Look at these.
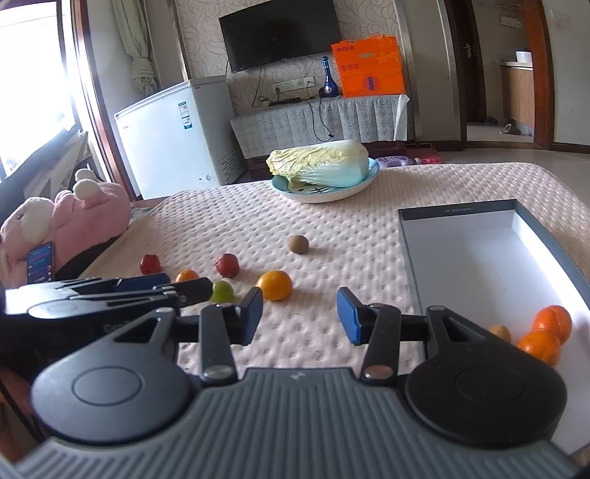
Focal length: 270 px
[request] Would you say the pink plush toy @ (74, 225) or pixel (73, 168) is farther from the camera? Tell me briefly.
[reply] That's pixel (73, 168).
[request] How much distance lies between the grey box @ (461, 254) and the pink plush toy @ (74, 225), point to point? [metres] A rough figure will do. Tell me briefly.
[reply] About 0.6 m.
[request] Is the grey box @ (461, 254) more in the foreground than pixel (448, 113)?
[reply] yes
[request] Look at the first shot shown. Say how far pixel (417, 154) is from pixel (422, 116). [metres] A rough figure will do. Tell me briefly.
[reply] I get 0.4 m.
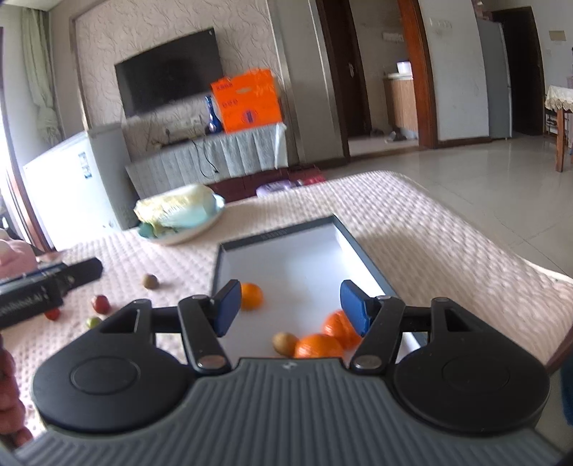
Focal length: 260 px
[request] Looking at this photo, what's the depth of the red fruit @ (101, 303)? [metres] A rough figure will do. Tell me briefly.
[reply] Roughly 0.3 m.
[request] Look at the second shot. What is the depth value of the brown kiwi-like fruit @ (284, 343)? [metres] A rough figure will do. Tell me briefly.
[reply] Around 0.2 m.
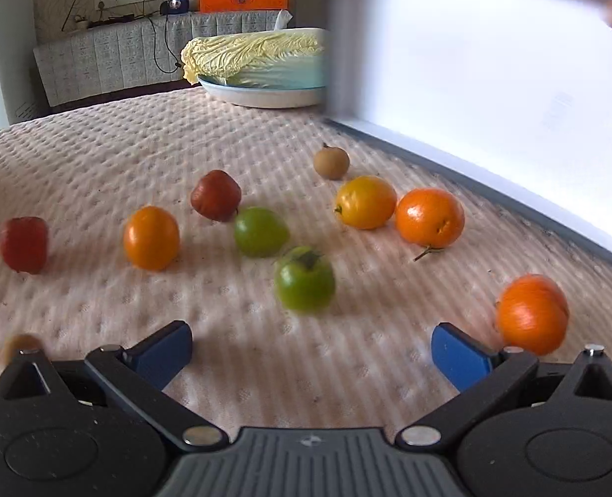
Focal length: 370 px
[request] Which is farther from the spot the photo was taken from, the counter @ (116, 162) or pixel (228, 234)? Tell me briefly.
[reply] That would be the counter @ (116, 162).
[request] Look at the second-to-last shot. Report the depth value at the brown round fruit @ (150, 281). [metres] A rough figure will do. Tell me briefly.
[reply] Depth: 0.4 m.
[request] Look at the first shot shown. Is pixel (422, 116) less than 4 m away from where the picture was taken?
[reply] yes
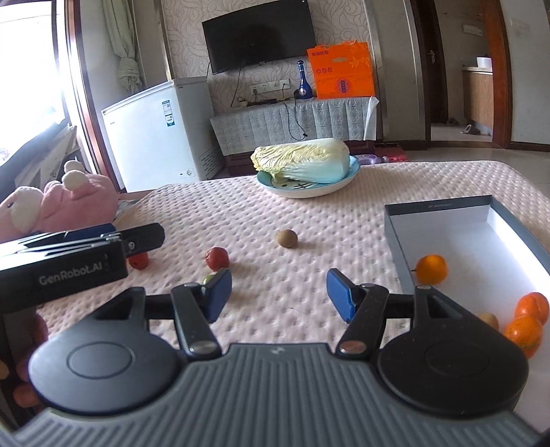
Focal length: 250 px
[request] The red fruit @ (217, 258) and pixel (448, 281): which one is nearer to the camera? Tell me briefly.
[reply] Pixel (448, 281) is closer to the camera.
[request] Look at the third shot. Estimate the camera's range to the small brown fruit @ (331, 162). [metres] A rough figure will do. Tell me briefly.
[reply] I'd estimate 0.2 m.
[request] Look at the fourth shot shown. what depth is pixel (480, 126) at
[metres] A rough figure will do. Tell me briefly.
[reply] 2.3 m from the camera.
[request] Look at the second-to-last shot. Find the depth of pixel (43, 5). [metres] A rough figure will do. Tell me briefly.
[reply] 1.3 m, roughly.
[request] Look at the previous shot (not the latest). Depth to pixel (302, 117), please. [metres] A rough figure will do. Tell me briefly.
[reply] That's 0.3 m.
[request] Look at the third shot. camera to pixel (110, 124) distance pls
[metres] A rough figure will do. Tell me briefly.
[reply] I'd say 0.3 m.
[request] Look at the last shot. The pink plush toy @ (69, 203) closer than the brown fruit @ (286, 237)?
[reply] no
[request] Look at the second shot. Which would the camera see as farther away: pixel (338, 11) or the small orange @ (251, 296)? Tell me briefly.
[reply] Pixel (338, 11), it's more distant.
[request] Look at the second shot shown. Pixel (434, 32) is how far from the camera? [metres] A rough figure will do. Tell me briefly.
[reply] It's 1.8 m away.
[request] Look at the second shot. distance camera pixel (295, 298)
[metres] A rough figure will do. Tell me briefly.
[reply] Depth: 0.3 m.
